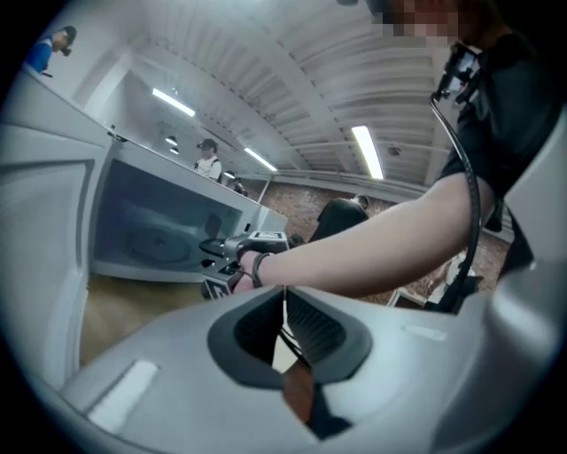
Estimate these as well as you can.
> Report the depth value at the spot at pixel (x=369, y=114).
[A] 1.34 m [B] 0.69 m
A
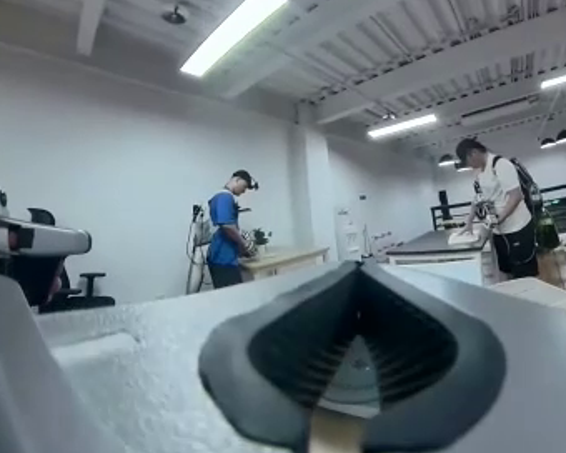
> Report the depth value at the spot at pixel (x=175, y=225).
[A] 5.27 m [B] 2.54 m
B
